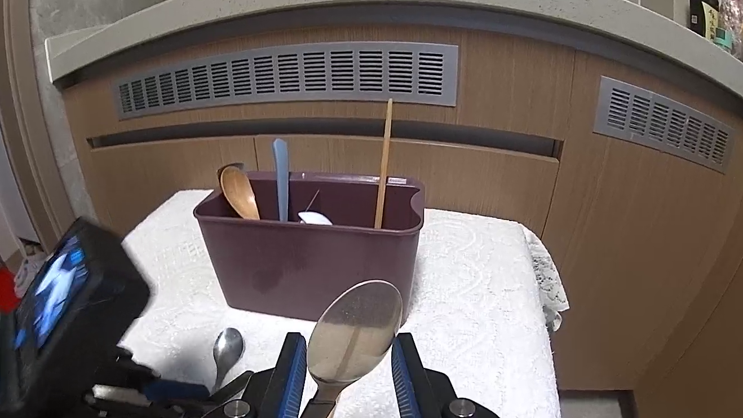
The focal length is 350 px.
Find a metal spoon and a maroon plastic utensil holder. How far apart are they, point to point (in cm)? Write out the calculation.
Metal spoon: at (230, 343), depth ≈ 27.3 cm
Maroon plastic utensil holder: at (289, 269), depth ≈ 27.7 cm
Gap in the image plane ≈ 8.1 cm
Depth gap = 27.7 - 27.3 = 0.4 cm
Total distance = √(gap in the image plane² + depth gap²) = √(8.1² + 0.4²) = 8.1 cm
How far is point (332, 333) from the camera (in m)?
0.131
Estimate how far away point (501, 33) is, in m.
0.324
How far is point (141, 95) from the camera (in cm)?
48.1
